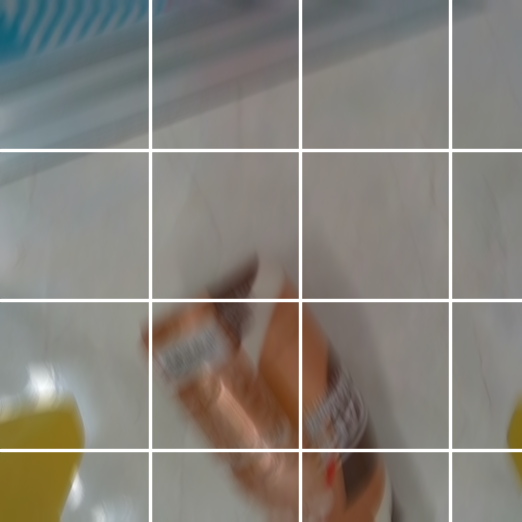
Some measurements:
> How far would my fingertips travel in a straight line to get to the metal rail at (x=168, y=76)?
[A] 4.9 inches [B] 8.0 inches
[B]
